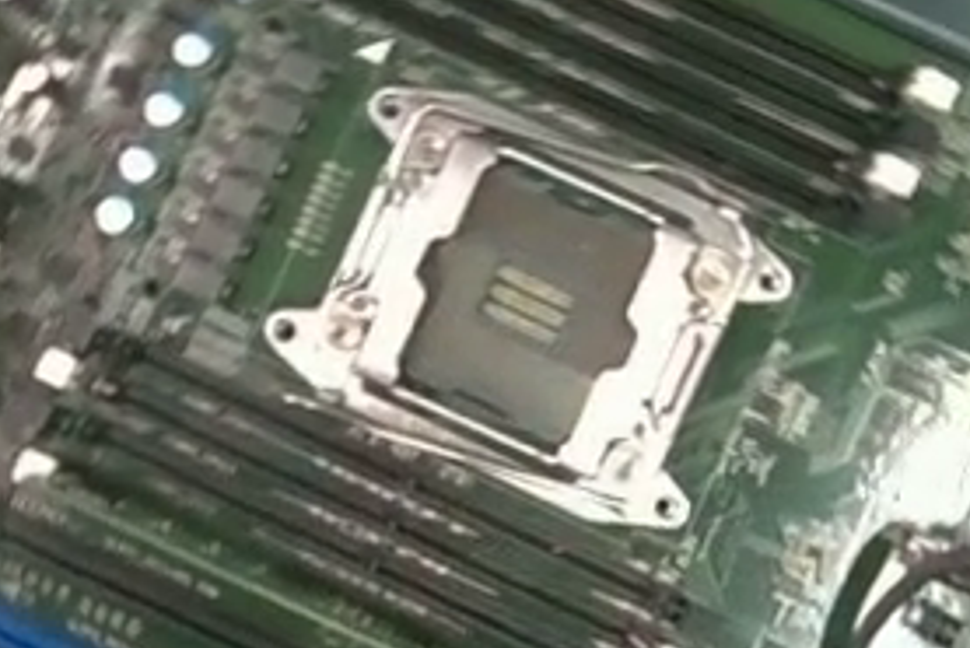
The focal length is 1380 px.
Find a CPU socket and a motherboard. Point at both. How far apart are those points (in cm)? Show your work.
CPU socket: pixel (527, 306), depth ≈ 31.2 cm
Motherboard: pixel (386, 316), depth ≈ 30.7 cm
Offset across the image ≈ 3.1 cm
Depth offset = 31.2 − 30.7 = 0.5 cm
Straight-line distance = √(offset across the image² + depth offset²) = √(3.1² + 0.5²) = 3.1 cm
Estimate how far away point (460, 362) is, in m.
0.312
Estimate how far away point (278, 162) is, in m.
0.313
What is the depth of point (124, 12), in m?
0.320
